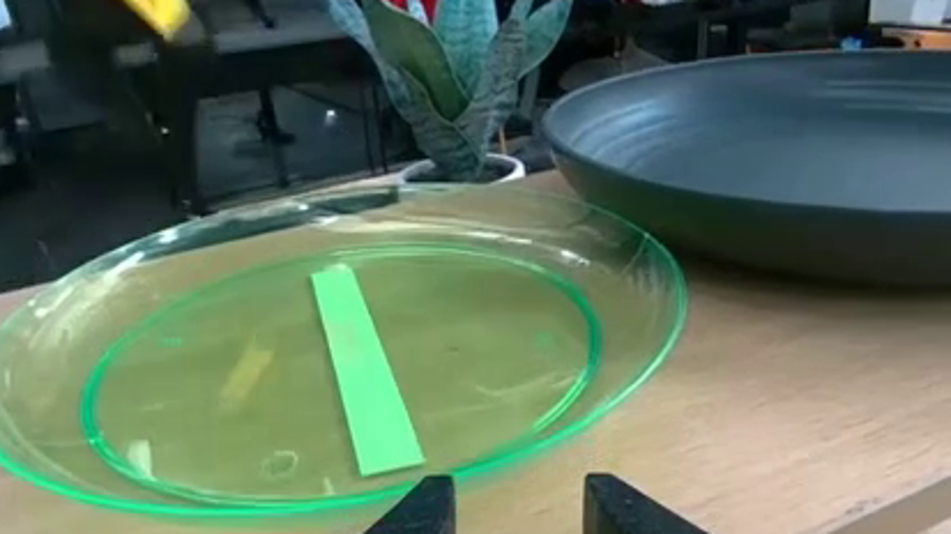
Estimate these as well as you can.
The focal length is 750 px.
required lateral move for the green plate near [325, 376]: left
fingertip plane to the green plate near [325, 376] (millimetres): 70
